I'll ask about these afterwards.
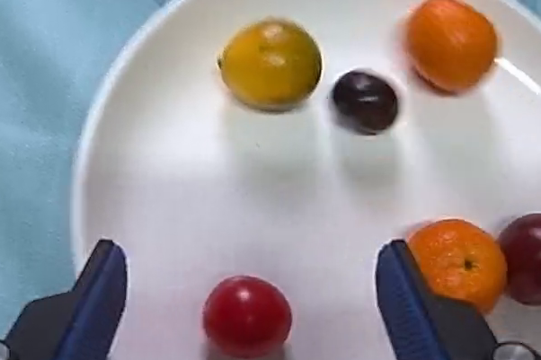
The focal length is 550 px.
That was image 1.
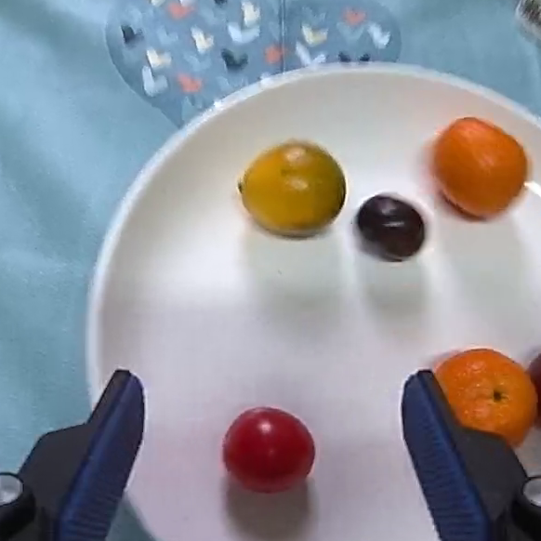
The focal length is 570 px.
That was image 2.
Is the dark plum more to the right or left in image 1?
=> Right
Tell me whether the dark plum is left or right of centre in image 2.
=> Right
